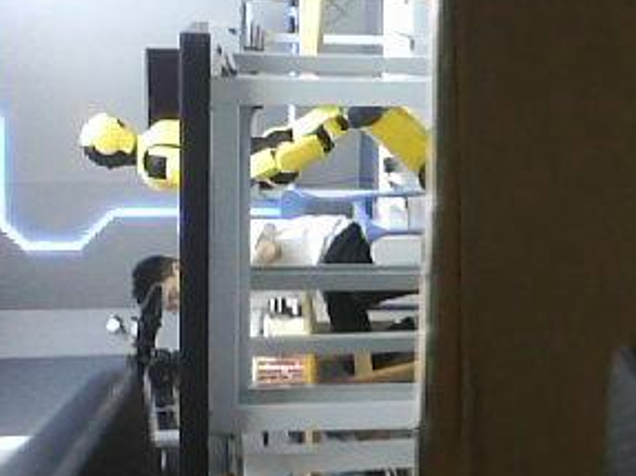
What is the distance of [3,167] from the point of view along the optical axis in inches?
183.34

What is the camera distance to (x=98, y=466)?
10.1 centimetres

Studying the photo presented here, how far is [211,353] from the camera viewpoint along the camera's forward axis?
1634 millimetres

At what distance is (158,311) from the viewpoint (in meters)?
2.243

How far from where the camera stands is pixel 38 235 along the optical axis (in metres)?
4.763

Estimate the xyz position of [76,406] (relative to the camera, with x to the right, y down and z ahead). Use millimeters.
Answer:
(-23, 16, 108)

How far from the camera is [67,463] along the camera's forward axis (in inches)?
3.81

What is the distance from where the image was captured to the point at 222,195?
1.550 meters

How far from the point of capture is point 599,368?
159mm

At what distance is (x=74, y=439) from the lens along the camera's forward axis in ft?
0.330
